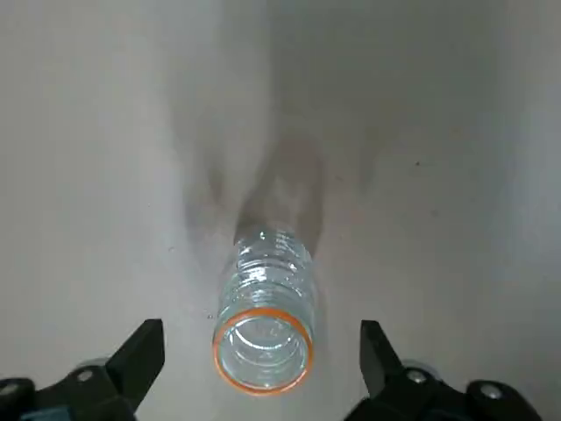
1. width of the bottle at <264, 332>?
4.7 centimetres
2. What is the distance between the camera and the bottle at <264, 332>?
15.3 centimetres
